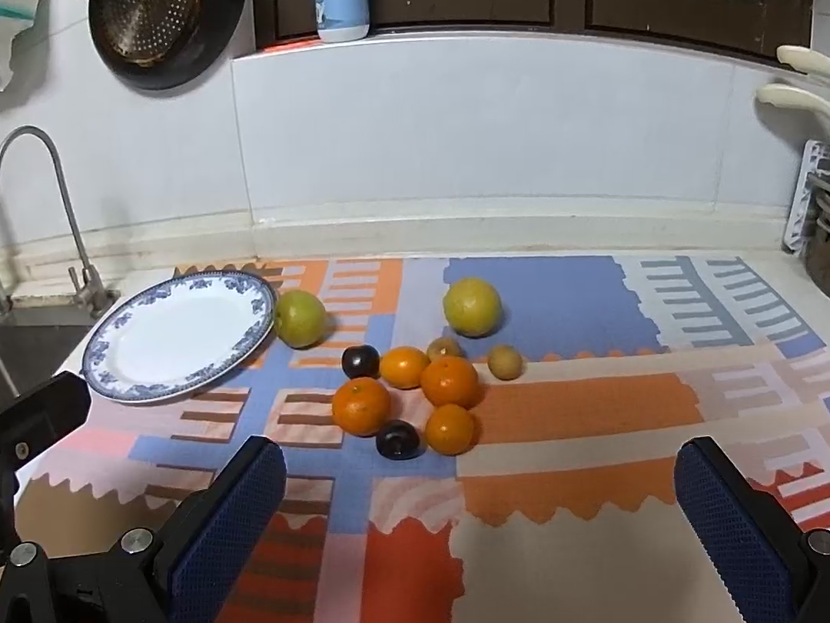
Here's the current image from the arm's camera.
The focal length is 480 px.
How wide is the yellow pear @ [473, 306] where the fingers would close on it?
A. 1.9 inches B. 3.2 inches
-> A
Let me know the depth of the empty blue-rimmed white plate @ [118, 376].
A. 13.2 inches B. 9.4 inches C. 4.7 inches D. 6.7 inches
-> A
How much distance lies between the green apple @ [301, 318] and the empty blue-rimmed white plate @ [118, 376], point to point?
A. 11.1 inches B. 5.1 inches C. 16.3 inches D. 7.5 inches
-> D
